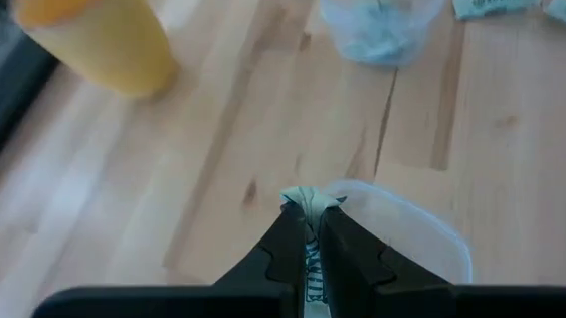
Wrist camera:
Of the surface at x=545, y=112 and the surface at x=118, y=73, which sits deeper in the scene?
the surface at x=118, y=73
Between the surface at x=348, y=205 and the surface at x=251, y=157, which is nearer the lens?
the surface at x=348, y=205
camera to the surface at x=254, y=204 distance pls
Roughly is fine. Write numbers in words.
nine inches
Guess how far the surface at x=421, y=58 is from the lens. Roughly is fine. Write numbers in words.
ten inches
What's the depth to the surface at x=271, y=122? Roughly is fine. Write numbers in words.
ten inches
Find the distance between the surface at x=421, y=58 and the surface at x=118, y=73. Roughly is fine. Write numbers in words.
nine inches
